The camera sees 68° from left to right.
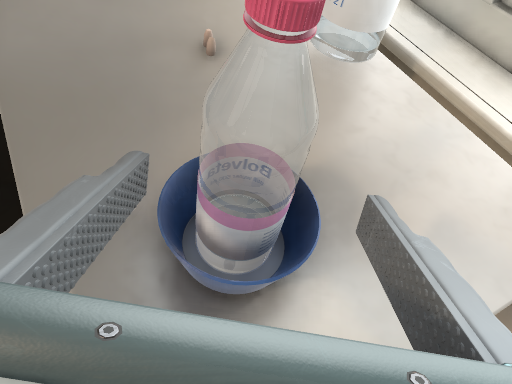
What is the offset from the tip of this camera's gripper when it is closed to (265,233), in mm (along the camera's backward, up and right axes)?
(-43, -26, 6)

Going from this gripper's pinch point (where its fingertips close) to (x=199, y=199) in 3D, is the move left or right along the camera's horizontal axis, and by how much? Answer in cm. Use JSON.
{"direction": "left", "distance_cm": 3.7}

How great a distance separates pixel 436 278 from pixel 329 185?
0.24 m

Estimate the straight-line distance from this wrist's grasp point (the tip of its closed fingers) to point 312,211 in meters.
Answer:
0.10

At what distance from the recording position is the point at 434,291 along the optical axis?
126mm

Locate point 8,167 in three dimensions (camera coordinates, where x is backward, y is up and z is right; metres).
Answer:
(-1.005, 0.065, -0.657)

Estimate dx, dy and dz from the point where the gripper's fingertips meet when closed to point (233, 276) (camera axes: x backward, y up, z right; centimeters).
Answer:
(-8.7, -6.5, -1.8)

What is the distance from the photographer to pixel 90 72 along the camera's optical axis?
0.42m

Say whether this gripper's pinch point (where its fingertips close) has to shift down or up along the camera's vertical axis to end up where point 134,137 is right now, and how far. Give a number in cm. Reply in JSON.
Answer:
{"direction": "up", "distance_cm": 5.5}

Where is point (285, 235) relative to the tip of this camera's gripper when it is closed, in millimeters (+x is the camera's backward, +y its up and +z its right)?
(-114, -36, 25)

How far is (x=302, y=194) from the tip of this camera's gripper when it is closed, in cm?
10.3

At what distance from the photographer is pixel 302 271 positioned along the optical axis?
0.31 metres

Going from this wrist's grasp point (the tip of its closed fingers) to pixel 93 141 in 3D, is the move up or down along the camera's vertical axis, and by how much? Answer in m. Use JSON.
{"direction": "up", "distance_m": 0.049}

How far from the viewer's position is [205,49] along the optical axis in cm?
48.8

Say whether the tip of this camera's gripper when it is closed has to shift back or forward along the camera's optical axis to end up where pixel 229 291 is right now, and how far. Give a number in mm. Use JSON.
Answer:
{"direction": "forward", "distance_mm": 65}

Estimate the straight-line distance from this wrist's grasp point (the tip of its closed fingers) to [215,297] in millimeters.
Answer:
115

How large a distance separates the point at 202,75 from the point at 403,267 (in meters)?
0.37

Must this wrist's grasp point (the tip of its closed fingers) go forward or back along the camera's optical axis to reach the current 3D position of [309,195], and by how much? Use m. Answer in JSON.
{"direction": "forward", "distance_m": 0.089}

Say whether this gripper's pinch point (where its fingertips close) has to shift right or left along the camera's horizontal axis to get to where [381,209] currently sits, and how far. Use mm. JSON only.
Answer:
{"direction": "right", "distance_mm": 62}

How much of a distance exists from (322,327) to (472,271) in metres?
0.15
